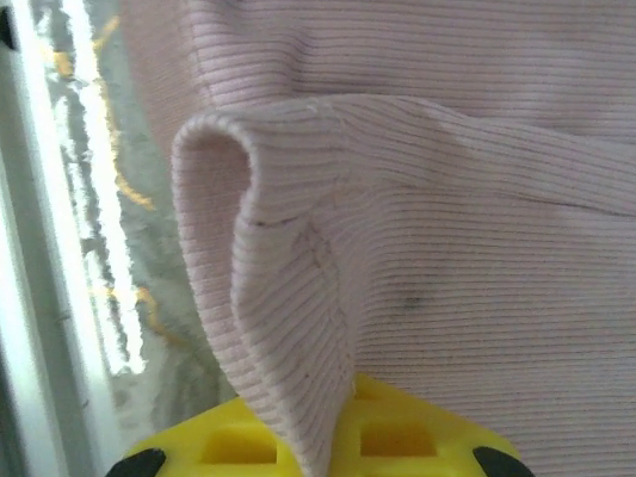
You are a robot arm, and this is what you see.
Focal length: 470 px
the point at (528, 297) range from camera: 9.8 centimeters.
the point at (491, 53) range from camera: 8.8 centimeters.
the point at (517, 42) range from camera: 8.8 centimeters.
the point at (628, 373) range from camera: 10.4 centimeters.
